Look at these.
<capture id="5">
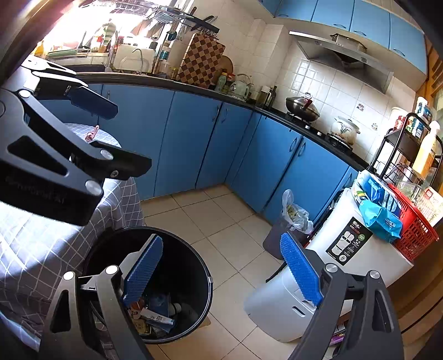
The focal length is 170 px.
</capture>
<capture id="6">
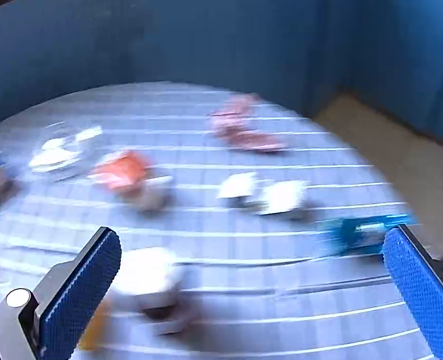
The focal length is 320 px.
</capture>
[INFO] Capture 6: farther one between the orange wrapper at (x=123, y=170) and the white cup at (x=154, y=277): orange wrapper
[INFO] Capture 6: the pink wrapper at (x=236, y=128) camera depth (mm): 330
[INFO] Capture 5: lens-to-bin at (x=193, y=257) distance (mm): 295
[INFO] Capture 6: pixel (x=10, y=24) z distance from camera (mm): 362
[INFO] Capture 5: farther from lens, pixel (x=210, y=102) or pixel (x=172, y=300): pixel (x=210, y=102)
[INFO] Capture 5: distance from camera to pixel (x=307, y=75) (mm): 1299
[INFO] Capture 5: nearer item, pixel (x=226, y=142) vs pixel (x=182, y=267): pixel (x=182, y=267)
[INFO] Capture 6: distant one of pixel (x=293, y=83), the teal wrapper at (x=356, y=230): pixel (x=293, y=83)
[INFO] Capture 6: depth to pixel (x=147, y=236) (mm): 264
